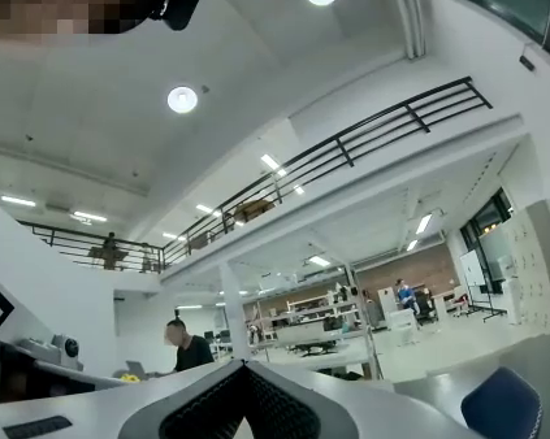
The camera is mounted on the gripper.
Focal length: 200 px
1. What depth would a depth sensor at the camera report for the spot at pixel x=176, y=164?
4.6 meters.
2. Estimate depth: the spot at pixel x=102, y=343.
1.7 meters.
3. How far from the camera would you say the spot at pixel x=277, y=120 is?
4.0 meters.
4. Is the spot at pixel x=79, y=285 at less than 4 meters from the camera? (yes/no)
Yes.
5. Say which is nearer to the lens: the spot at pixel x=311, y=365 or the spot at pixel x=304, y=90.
The spot at pixel x=311, y=365.
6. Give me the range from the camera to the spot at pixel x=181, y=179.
4.5 meters.
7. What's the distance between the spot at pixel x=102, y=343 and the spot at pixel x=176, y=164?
4.2 meters.
